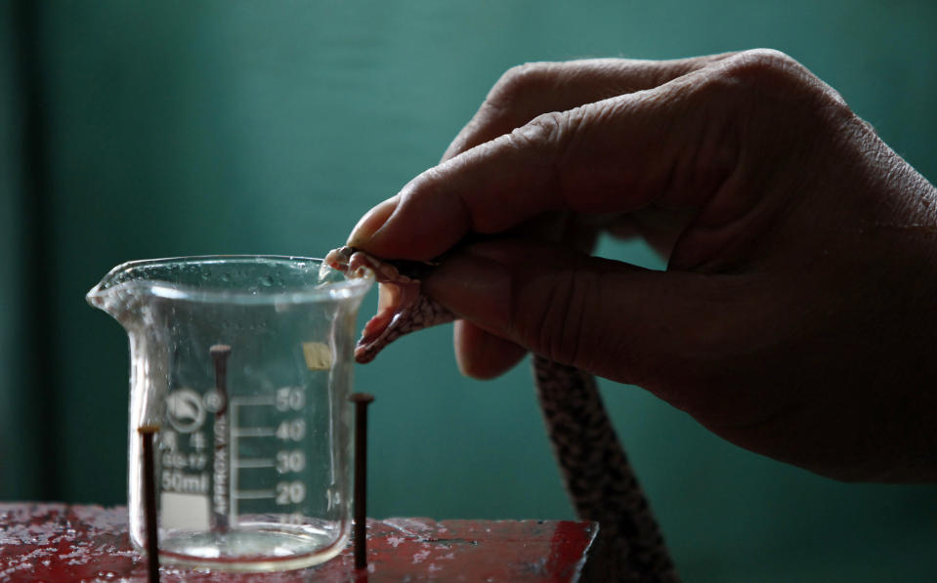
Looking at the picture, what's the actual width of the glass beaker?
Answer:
About 41 mm.
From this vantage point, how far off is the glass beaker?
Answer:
About 247 mm.
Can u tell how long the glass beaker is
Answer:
About 59 mm.
